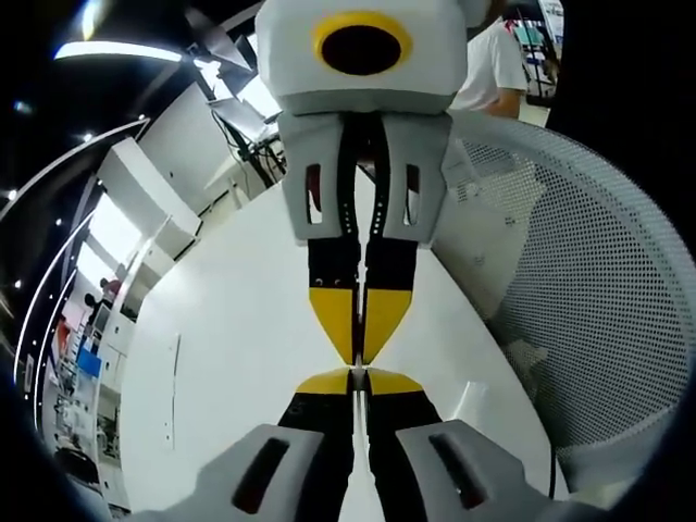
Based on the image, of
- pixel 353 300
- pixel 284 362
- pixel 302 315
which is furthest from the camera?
pixel 302 315

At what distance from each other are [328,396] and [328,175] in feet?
0.317

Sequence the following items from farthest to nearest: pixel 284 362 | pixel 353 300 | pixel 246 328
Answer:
1. pixel 246 328
2. pixel 284 362
3. pixel 353 300

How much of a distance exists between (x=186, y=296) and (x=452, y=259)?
2.301 feet

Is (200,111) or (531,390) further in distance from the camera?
(200,111)

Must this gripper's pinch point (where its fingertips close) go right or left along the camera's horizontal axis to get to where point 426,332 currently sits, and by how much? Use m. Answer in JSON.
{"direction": "right", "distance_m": 0.081}

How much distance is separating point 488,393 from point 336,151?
23.1 centimetres

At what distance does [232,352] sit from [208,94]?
37.14 inches

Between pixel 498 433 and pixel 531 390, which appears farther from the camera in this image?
pixel 531 390

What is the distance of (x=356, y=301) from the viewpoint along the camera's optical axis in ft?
0.389

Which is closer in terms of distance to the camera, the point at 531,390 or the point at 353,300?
the point at 353,300

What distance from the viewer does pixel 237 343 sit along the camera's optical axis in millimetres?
343

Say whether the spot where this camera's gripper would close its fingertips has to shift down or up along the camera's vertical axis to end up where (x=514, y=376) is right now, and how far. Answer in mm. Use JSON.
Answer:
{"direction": "down", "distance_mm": 59}

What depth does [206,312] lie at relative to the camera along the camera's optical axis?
1.467 feet

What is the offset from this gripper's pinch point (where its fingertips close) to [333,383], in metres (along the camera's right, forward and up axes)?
(-0.007, -0.036, -0.001)

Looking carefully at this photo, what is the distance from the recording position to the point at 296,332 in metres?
0.309

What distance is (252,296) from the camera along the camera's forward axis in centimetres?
40.3

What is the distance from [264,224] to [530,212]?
22.61 inches

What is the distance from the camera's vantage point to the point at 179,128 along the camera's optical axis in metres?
3.036

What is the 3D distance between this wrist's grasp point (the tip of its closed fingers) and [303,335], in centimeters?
19.4

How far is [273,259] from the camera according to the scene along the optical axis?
44.8 cm

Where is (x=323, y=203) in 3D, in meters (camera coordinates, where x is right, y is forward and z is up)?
(-0.015, 0.108, 0.028)

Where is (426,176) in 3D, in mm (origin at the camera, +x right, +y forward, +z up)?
(34, 98, 40)

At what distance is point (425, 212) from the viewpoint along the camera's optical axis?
0.344ft

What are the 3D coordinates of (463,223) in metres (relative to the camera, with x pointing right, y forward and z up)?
(0.133, 0.256, 0.047)

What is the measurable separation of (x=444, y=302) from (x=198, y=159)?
17.128ft

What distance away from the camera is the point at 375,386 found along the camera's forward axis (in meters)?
0.086
